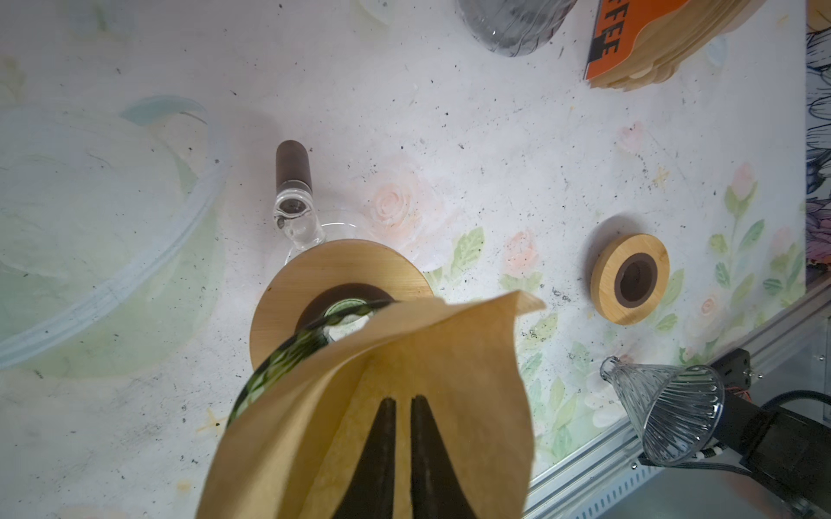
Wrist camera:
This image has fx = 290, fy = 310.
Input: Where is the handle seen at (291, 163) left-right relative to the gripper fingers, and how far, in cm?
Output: Close to 6.9cm to the left.
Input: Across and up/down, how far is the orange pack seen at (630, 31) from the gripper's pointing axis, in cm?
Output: The gripper should go 20.3cm to the right and 13.3cm up.
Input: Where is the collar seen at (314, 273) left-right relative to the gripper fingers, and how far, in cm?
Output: Close to 4.3cm to the left.
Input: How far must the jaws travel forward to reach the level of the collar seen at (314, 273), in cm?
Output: Around 6.4cm to go.
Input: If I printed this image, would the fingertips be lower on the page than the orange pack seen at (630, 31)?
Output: Yes.
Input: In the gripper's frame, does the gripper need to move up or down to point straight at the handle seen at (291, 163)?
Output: For pointing at the handle seen at (291, 163), the required vertical shift in gripper coordinates is up.
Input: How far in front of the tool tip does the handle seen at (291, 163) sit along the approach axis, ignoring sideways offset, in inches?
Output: Something like 4.9in.
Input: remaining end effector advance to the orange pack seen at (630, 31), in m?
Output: It's 0.246m.
